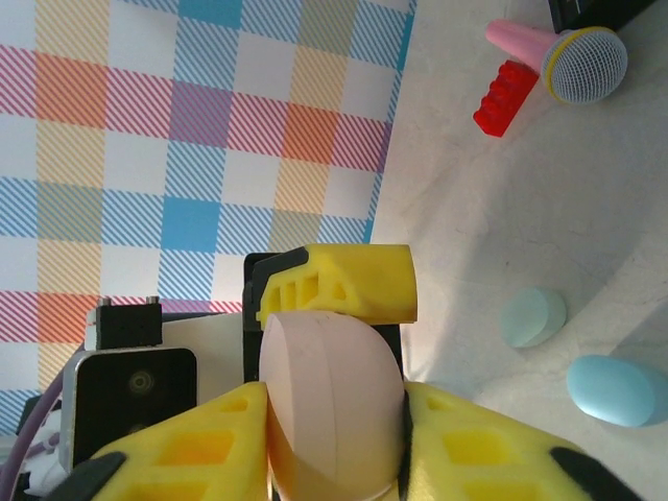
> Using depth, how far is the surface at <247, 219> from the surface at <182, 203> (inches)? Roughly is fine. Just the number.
4
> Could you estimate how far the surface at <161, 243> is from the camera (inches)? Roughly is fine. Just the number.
26
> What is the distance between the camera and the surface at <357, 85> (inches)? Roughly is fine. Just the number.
27
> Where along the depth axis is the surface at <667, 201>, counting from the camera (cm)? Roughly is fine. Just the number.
26
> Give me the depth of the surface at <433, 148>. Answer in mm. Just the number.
534
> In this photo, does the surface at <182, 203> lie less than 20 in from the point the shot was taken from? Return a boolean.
False
